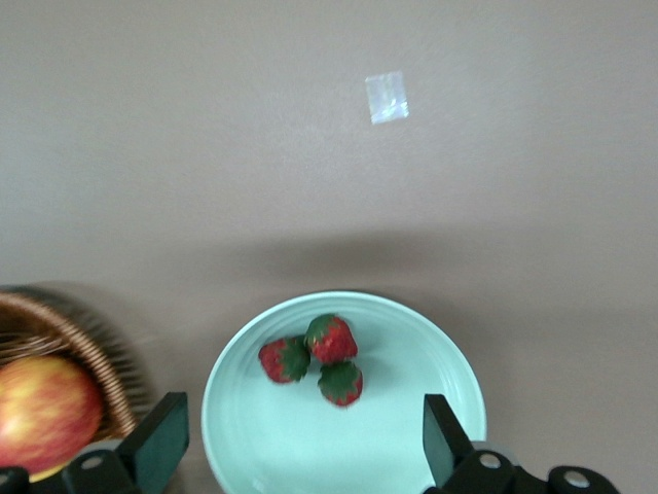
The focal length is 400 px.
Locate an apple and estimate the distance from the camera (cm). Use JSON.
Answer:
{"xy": [40, 411], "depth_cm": 24.2}

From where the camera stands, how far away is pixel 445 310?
0.933 feet

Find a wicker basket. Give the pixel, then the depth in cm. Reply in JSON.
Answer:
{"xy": [71, 330], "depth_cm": 26.5}

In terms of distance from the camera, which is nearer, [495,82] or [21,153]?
[495,82]

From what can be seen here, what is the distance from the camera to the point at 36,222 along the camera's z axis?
29.2 centimetres

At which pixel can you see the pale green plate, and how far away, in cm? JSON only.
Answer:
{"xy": [411, 453], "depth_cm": 29.7}

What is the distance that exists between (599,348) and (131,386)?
13.80 inches

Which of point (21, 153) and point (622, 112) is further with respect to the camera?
point (21, 153)

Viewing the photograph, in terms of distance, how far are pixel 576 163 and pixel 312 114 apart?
179mm

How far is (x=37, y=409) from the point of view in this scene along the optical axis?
0.24 m

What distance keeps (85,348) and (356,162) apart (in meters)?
0.22

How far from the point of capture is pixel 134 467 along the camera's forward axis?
4.38 inches

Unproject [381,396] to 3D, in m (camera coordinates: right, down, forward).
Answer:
(0.037, 0.107, 0.293)

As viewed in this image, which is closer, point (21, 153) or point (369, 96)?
point (369, 96)

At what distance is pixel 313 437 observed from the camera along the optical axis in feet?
0.99

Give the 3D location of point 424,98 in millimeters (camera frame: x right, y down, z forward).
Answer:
(61, -101, 262)

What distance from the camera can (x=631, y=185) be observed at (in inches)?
10.30

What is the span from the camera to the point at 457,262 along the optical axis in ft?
0.91

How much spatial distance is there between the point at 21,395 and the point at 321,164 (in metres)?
0.24

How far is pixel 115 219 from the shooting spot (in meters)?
0.29
